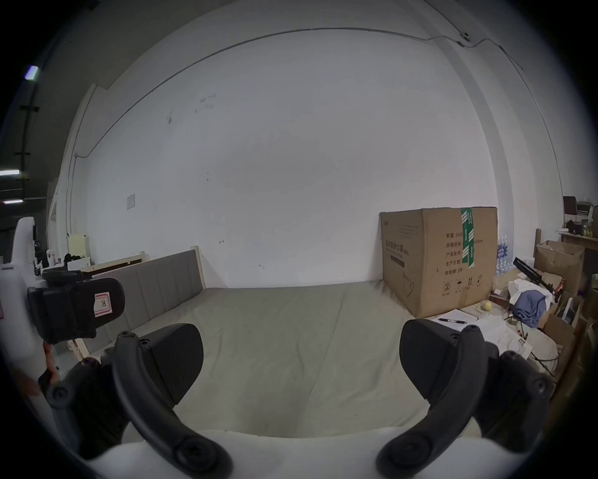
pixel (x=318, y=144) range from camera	120.7 cm.
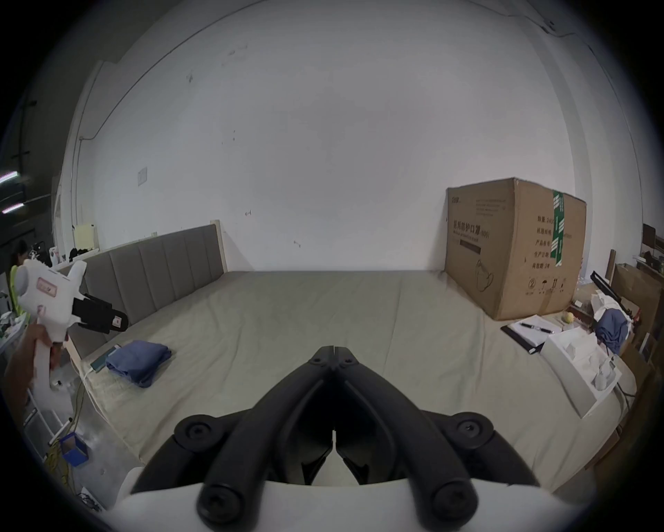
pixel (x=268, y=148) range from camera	107.1 cm.
